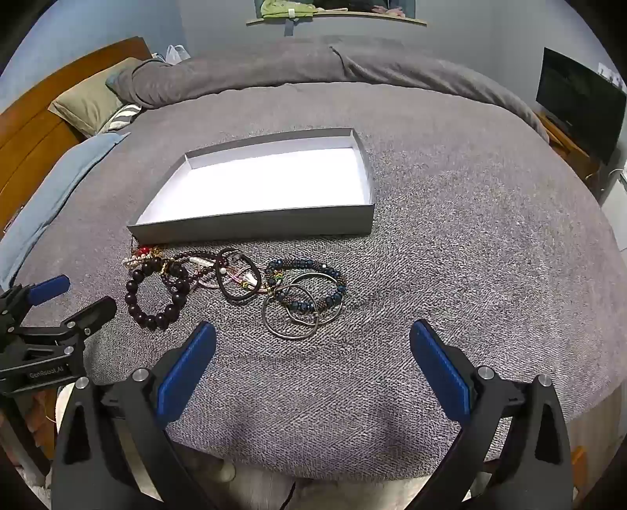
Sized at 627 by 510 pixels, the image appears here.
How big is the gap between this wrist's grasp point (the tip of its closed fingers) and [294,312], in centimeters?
7.1

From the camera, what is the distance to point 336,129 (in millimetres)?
328

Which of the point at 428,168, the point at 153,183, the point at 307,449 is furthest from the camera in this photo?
the point at 153,183

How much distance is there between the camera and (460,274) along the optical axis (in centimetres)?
20.0

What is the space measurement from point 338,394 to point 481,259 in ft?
0.621

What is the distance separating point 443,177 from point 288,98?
491 millimetres

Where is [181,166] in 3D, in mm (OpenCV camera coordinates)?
(-223, -157, 352)

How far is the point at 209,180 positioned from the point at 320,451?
0.375 metres

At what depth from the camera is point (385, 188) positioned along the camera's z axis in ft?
0.901

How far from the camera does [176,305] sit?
20.4 centimetres

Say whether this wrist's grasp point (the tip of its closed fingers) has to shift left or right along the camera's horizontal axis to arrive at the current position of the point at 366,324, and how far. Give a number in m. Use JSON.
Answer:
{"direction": "right", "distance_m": 0.045}

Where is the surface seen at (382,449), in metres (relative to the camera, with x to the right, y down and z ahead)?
(0.054, 0.146, 0.135)

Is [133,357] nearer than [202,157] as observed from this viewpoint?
Yes

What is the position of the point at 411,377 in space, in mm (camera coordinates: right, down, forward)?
(80, 95, 162)

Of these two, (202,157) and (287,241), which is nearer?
(287,241)

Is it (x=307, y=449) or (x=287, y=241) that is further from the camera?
(x=287, y=241)

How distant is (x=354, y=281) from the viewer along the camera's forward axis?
0.205 metres

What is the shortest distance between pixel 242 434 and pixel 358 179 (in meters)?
0.302

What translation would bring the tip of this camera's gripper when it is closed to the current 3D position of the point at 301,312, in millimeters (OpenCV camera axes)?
(-9, 9, 68)

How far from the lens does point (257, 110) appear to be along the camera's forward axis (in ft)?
1.715

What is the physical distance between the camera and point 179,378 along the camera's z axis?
0.071 meters

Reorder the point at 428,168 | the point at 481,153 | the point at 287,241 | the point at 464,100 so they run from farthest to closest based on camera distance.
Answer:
the point at 464,100 → the point at 481,153 → the point at 428,168 → the point at 287,241

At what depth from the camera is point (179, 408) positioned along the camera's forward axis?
0.065 metres

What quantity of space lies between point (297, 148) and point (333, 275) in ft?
0.784

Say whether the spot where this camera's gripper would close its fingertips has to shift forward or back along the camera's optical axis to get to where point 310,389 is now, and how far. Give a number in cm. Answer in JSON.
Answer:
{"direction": "forward", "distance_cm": 4.1}

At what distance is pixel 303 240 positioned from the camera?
0.237m

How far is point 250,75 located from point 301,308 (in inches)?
33.71
